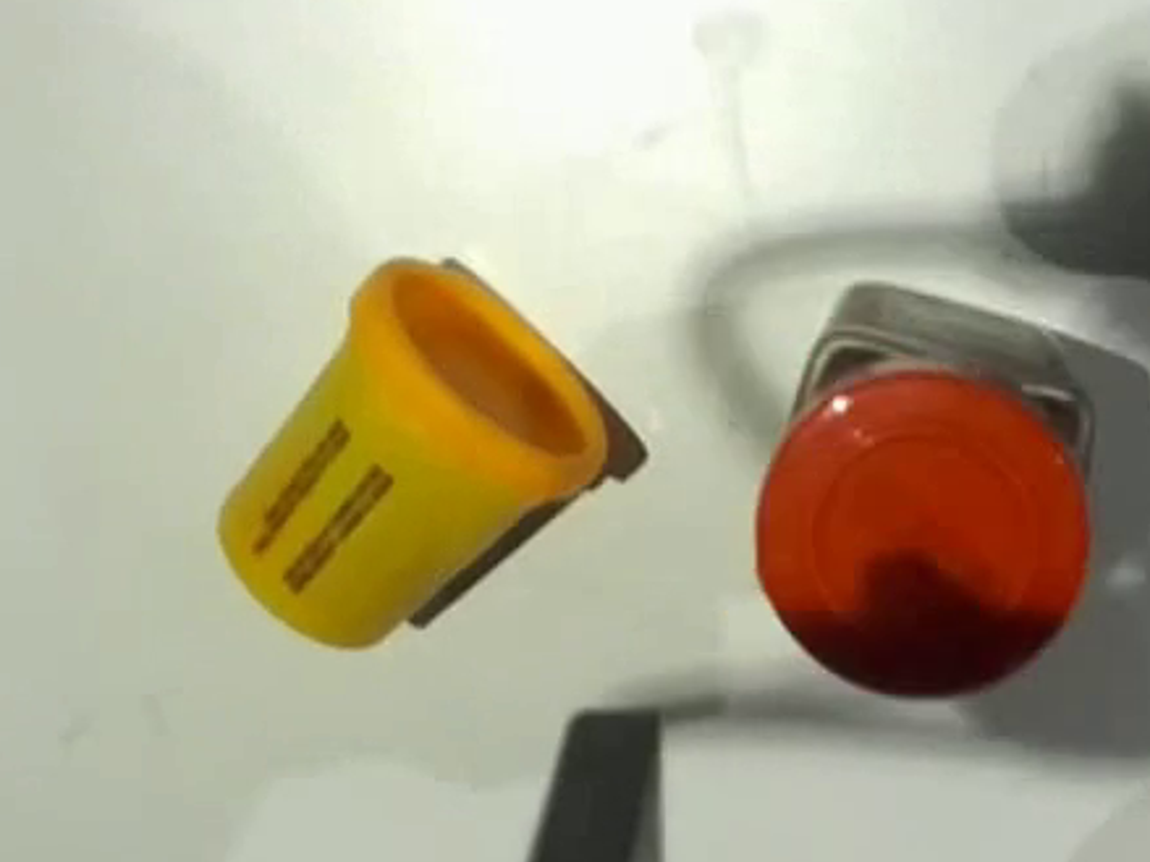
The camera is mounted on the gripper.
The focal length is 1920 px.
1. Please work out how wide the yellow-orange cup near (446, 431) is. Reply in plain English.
Edge to edge, the yellow-orange cup near (446, 431) spans 0.041 metres.
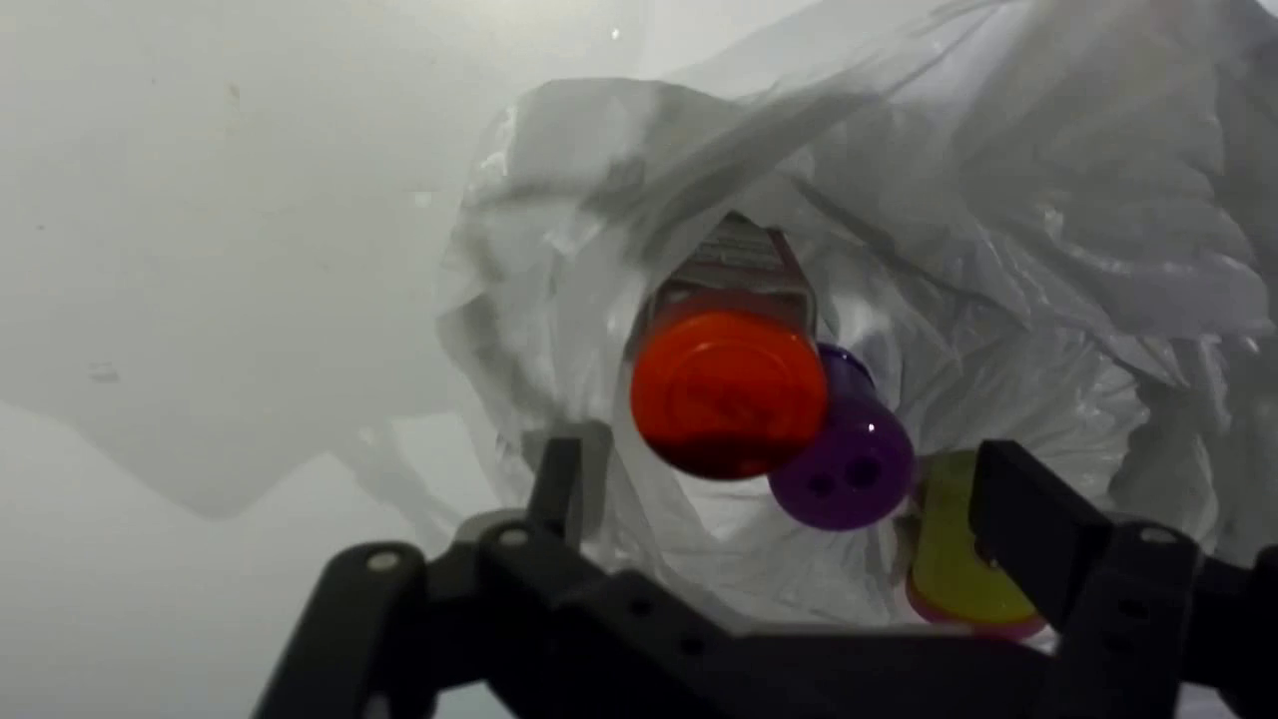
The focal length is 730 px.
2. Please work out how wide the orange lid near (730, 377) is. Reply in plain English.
Edge to edge, the orange lid near (730, 377) spans 0.044 metres.
